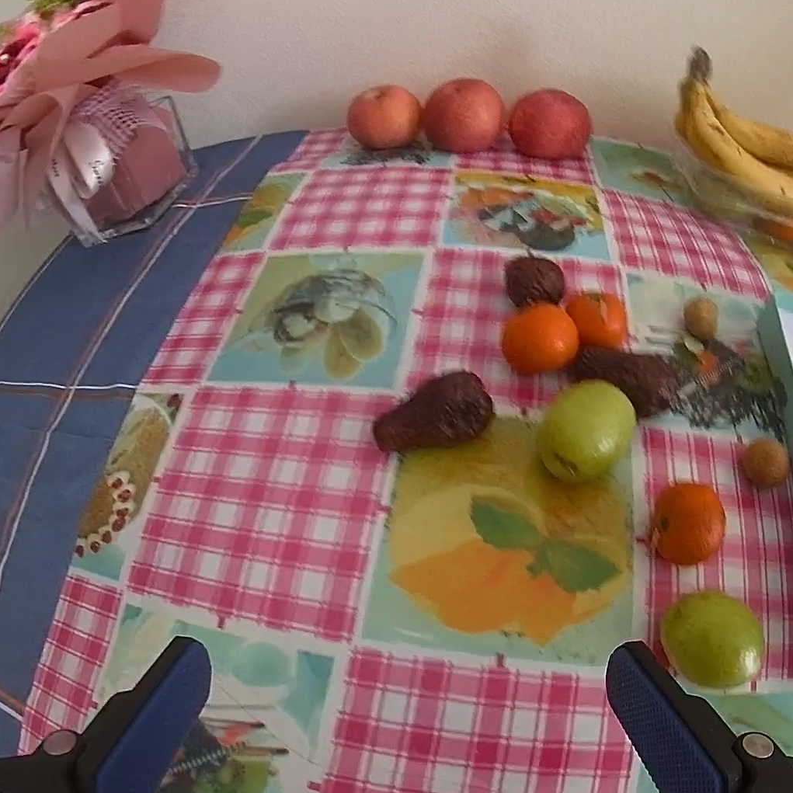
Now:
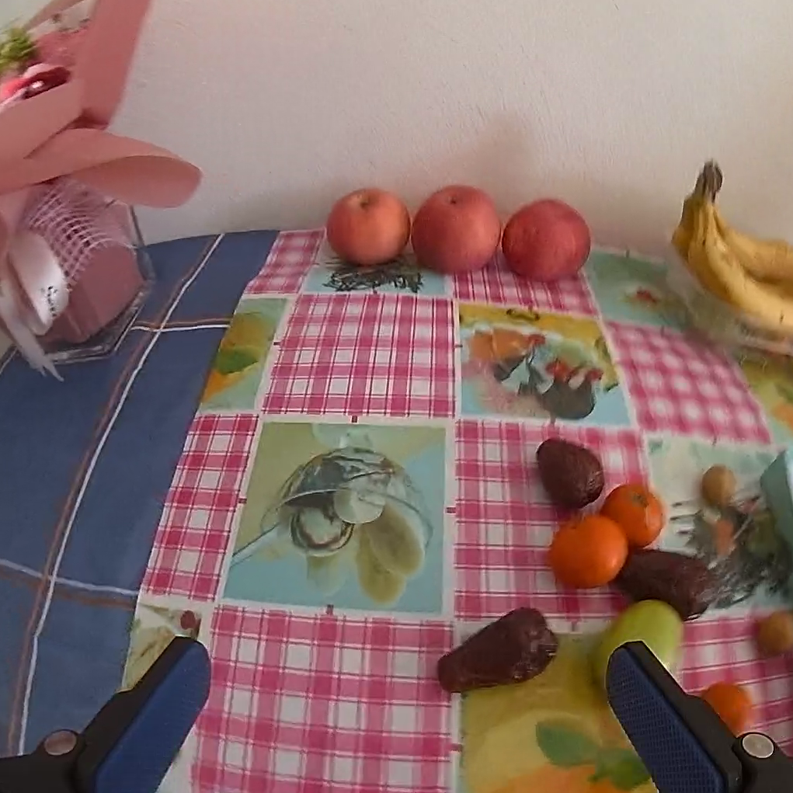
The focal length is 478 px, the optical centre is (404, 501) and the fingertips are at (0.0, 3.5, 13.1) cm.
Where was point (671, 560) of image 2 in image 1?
[631, 357]
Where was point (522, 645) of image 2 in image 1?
[448, 396]
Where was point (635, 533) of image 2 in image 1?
[589, 325]
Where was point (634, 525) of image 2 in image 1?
[587, 317]
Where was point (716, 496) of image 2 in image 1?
[697, 326]
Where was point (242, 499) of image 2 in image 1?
[239, 311]
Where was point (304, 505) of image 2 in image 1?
[289, 311]
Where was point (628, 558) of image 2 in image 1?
[581, 349]
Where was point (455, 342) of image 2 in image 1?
[447, 195]
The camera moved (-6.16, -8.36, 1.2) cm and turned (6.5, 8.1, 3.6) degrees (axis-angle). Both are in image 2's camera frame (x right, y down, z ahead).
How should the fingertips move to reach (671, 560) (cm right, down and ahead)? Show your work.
Match in image 1: (631, 357)
Lens distortion: too large to triangulate
Depth ≈ 21.5 cm
Right of the camera ≈ 13.6 cm
Down from the camera ≈ 3.0 cm
Offset = (right, down, depth) - fingertips = (13.6, 3.0, 21.5) - (0.0, 3.5, 13.1) = (13.6, -0.5, 8.4) cm
Between the fingers? no
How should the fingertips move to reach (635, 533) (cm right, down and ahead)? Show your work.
Match in image 1: (589, 325)
Lens distortion: too large to triangulate
Depth ≈ 22.8 cm
Right of the camera ≈ 12.1 cm
Down from the camera ≈ 1.7 cm
Offset = (right, down, depth) - fingertips = (12.1, 1.7, 22.8) - (0.0, 3.5, 13.1) = (12.1, -1.8, 9.7) cm
Between the fingers? no
